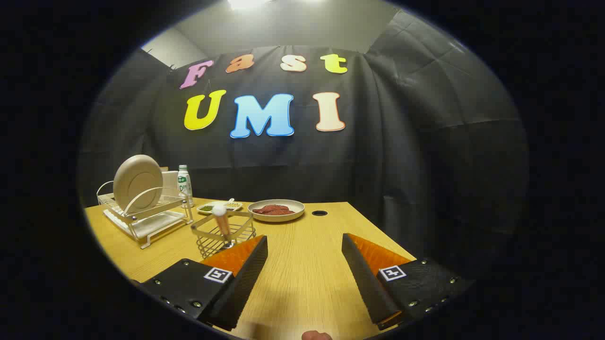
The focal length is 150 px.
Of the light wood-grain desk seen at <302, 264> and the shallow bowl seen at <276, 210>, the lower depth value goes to the light wood-grain desk.
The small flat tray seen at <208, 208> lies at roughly 47.9 centimeters from the camera.
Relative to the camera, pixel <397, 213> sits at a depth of 70.5 centimeters.
